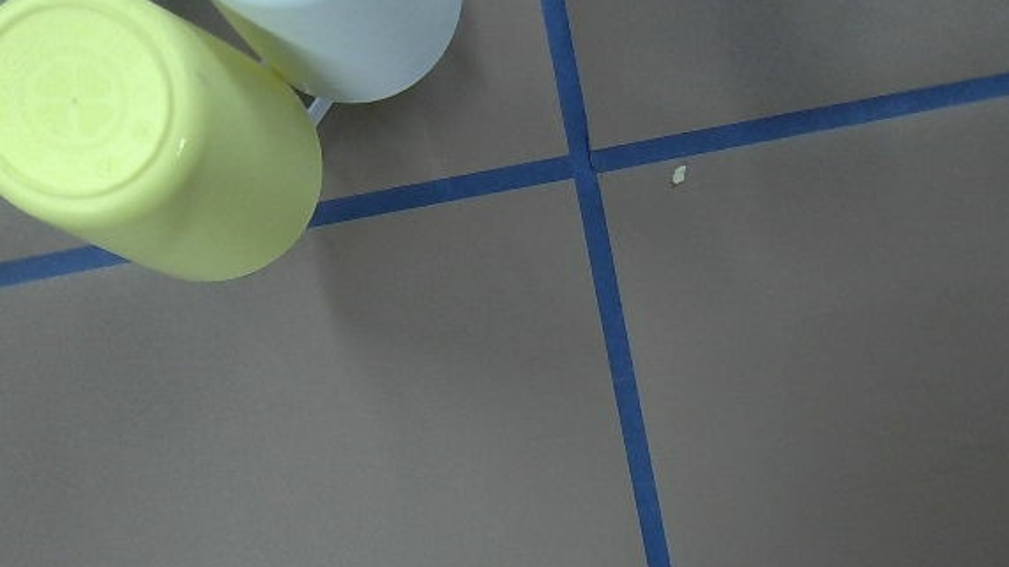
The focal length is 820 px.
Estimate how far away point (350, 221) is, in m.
0.347
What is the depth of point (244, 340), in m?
0.349
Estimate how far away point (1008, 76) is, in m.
0.352
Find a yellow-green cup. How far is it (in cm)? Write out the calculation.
Position in the image: (151, 142)
Endpoints: (94, 242), (195, 26)
Apparent span = √((195 − 94)² + (242 − 26)²) = 238 px
Actual span ≈ 5.9 cm
Distance = focal length × actual span / apparent span = 820 × 5.9 / 238 = 20.3 cm
